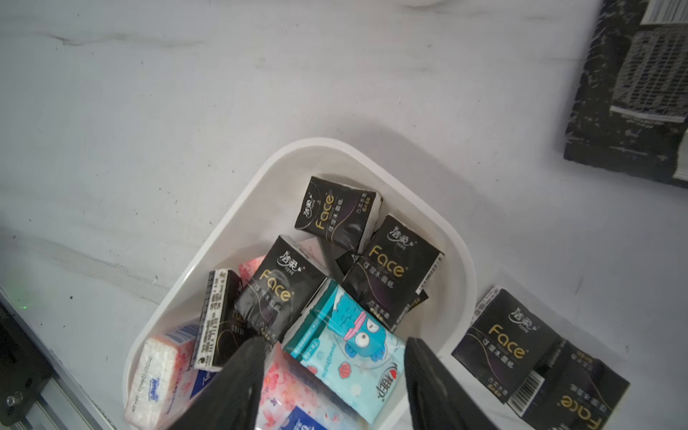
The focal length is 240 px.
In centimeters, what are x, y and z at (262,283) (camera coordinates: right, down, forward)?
(-5.6, 4.8, 18.2)

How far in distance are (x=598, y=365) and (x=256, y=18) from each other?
41.2cm

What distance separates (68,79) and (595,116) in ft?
1.793

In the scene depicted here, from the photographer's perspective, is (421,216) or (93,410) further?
(93,410)

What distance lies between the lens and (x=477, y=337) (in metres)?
0.183

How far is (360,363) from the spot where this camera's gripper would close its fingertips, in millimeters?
75

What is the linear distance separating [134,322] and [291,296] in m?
0.199

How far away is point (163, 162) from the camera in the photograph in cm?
26.2

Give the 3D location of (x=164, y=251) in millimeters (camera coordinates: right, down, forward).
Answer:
(-179, 36, 252)

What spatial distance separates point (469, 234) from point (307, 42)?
0.768ft

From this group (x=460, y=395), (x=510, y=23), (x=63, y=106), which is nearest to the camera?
(x=460, y=395)

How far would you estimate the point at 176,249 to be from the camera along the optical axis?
25.0 centimetres

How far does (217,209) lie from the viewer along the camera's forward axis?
0.247 m

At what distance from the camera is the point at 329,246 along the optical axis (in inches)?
8.34

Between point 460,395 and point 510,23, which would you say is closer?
point 460,395

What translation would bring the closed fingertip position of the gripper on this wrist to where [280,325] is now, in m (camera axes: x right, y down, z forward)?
(-0.041, 0.024, 0.080)

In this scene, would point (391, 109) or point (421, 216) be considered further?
point (391, 109)

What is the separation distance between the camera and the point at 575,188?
198mm

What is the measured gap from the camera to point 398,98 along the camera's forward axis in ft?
0.745

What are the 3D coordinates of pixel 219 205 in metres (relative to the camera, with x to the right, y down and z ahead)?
(-0.119, -0.009, 0.247)

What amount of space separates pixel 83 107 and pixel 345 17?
1.047 feet

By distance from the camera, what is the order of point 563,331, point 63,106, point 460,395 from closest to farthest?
point 460,395
point 563,331
point 63,106

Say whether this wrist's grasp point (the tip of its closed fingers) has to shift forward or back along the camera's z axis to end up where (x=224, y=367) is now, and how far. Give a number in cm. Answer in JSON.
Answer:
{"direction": "back", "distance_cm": 2.0}

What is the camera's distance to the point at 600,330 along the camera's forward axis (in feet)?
0.619

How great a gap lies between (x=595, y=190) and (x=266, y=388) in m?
0.284

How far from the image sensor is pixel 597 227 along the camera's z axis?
193 millimetres

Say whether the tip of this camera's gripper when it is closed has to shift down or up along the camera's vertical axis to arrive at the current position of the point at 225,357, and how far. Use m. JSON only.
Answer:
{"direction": "down", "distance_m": 0.046}
